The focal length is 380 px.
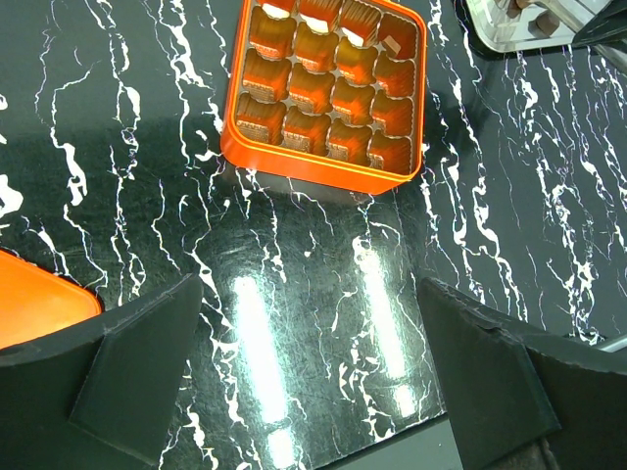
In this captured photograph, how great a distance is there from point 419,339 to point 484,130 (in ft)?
0.898

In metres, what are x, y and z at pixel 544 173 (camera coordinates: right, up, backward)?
(0.306, 0.086, -0.505)

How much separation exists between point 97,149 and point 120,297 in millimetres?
127

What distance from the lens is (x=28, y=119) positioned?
306 mm

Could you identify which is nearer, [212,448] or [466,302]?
[466,302]

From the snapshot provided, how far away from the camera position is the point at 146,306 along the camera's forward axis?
104mm

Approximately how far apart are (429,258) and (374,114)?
167 millimetres

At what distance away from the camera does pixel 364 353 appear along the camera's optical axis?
38.1 centimetres

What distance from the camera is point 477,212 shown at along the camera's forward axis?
456 millimetres

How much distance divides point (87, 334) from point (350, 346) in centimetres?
31.7

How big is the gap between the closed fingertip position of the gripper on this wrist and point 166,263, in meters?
0.219

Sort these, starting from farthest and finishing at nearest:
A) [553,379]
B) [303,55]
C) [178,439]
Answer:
1. [303,55]
2. [178,439]
3. [553,379]

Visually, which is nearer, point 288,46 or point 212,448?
point 212,448

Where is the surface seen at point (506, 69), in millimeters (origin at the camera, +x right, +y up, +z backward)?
(256, 227, -507)

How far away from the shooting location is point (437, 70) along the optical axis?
46.4cm

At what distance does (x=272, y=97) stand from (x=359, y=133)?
0.091 m

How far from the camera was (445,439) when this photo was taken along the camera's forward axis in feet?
1.305

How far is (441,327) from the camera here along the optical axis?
0.421 feet

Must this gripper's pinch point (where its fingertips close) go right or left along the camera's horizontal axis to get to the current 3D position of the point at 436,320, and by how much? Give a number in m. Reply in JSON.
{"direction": "right", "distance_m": 0.044}

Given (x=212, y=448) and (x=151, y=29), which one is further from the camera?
(x=151, y=29)

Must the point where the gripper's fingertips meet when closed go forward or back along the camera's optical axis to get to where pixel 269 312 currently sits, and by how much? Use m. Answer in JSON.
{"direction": "forward", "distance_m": 0.204}

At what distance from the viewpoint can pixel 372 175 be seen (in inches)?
13.68

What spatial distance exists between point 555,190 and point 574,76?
189 mm

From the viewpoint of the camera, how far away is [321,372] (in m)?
0.363

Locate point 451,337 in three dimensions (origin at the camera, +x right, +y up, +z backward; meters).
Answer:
(0.043, -0.031, -0.120)

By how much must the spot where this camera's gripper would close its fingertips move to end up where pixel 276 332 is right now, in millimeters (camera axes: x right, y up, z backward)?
(-33, -68, -204)

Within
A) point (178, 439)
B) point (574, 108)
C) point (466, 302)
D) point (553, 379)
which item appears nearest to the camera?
point (553, 379)
